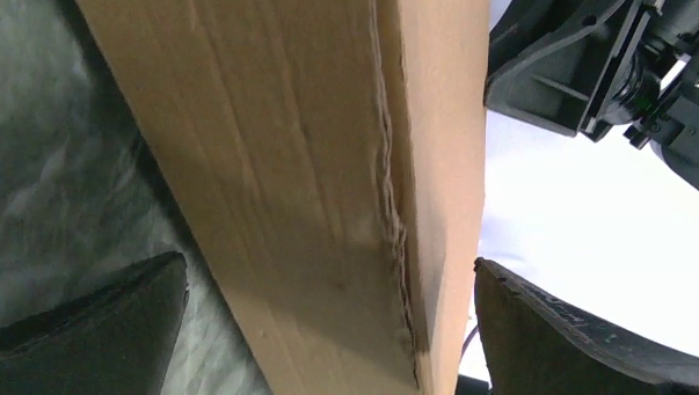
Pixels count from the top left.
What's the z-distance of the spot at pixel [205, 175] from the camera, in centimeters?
11.6 cm
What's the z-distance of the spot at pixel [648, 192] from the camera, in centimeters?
62.7 cm
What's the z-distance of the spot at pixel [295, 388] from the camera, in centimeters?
18.4 cm
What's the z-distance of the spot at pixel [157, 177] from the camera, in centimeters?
14.1 cm
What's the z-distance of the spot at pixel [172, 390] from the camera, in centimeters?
15.8 cm
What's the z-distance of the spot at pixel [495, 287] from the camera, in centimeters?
12.5 cm
